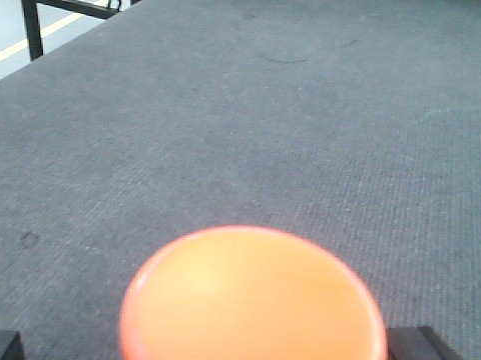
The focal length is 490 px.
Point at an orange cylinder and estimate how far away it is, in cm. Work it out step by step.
Pixel: (252, 334)
Edges: (122, 353), (385, 353)
Size in the image = 385 - 122 = 263 px
Actual size ≈ 3.9 cm
Distance from the camera = focal length · actual size / size in the image = 490 · 3.9 / 263 = 7.3 cm
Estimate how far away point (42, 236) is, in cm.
18.7
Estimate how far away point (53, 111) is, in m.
0.258
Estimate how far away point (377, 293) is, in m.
0.174
